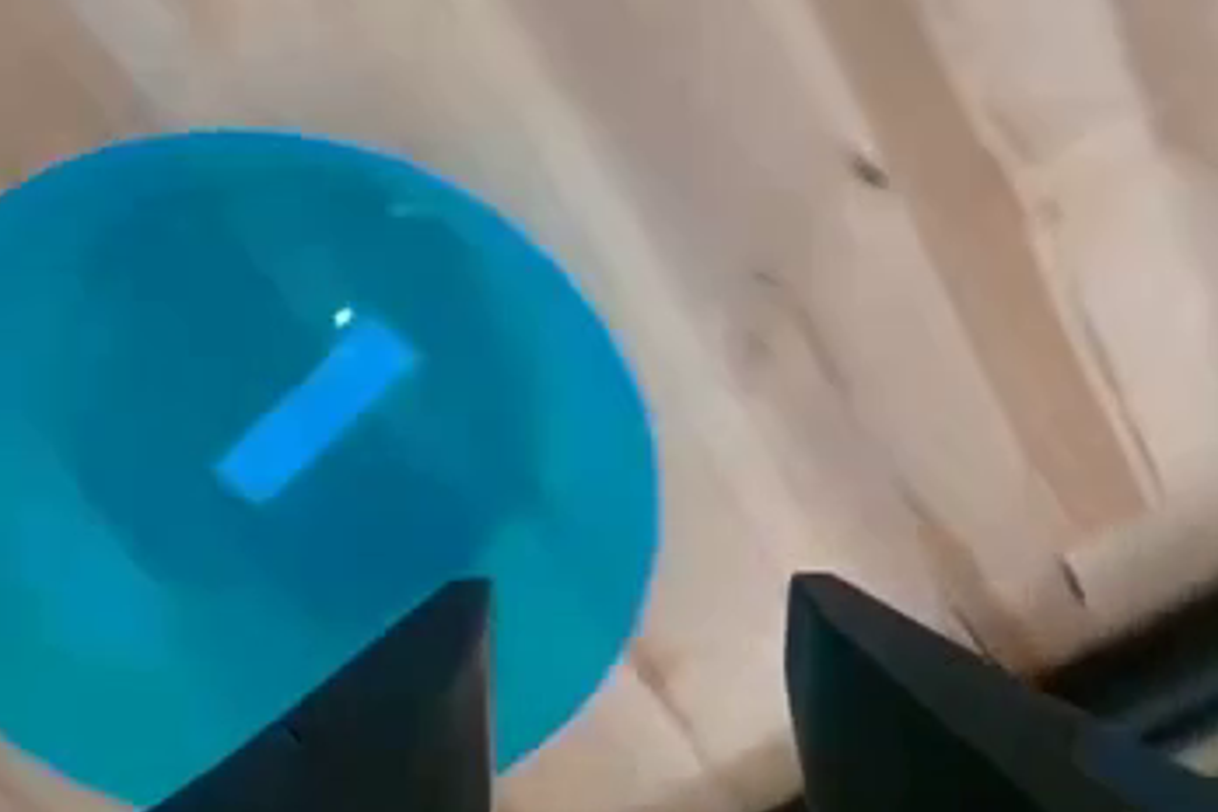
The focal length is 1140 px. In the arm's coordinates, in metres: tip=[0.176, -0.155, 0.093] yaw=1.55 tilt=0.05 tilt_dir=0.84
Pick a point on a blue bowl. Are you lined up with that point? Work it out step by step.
Blue bowl: at (106, 533)
Going straight down, the gripper lands at: (583, 306)
Error right in the picture ≈ -0.092 m
Error up in the picture ≈ -0.043 m
Picture right, in the arm's axes = (cos(yaw), sin(yaw)) = (cos(1.55), sin(1.55)) = (0.021, 1.000)
Picture up, in the arm's axes = (-sin(yaw), cos(yaw)) = (-1.000, 0.021)
Move = error right × picture right + error up × picture up = -0.092 × (0.021, 1.000) + (-0.043) × (-1.000, 0.021) = (0.041, -0.093) m
Goal = tip + move = (0.176, -0.155) + (0.041, -0.093) = (0.217, -0.248) m
Distance to move = √(0.041² + (-0.093)²) = 0.102 m
Lined up (within 0.02 m)? 0.102 ≥ 0.02, so no
